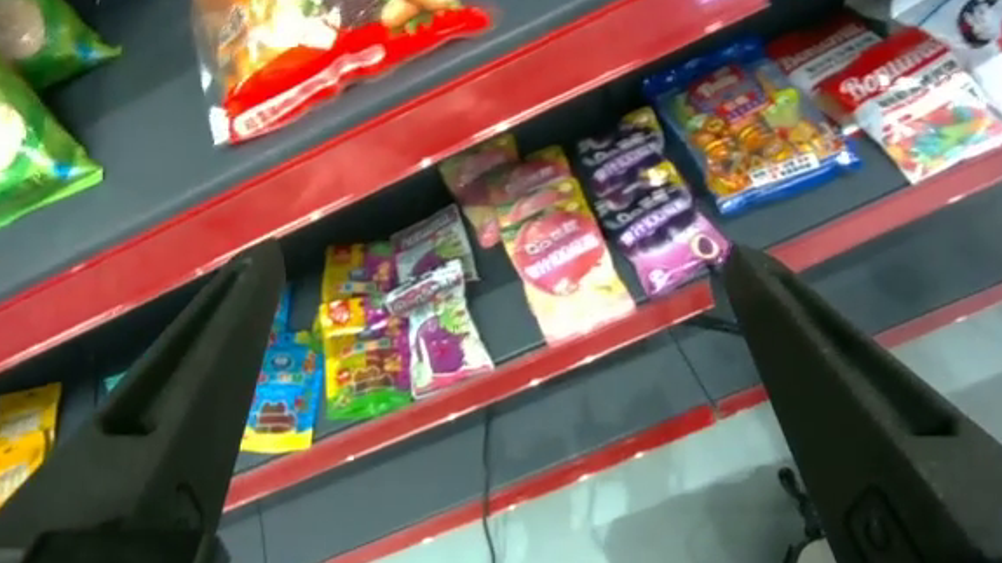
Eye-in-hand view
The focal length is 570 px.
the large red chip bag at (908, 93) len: 16.6 centimetres.
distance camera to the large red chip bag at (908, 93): 65.3 centimetres.
